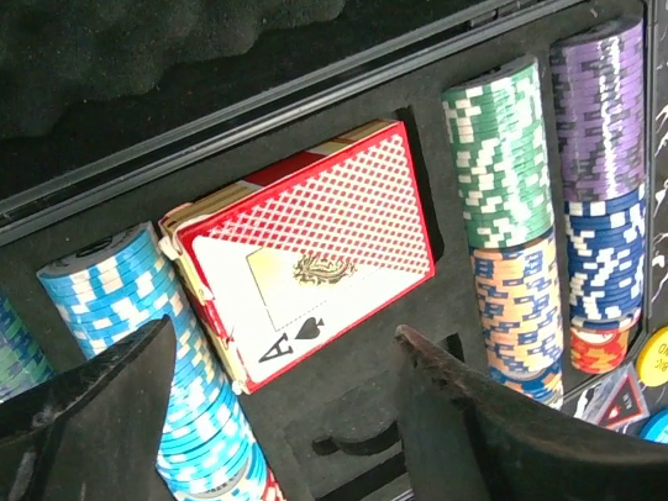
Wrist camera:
does the camera sit more than 8.1 centimeters from the point at (101, 100)
(Y/N)
Y.
Estimate depth: the point at (600, 45).
Close to 20.9 centimeters.
how much farther is the point at (510, 26) compared to the point at (135, 437)
Close to 10.2 centimeters.
In terms of distance from the camera, does the point at (401, 490) exceed the point at (406, 231)? (Y/N)
Y.
Estimate how far from the lens the point at (1, 432) is.
The point at (1, 432) sits about 6.5 centimeters away.
So how far is the point at (135, 437) from the point at (101, 100)?
approx 10.3 centimeters
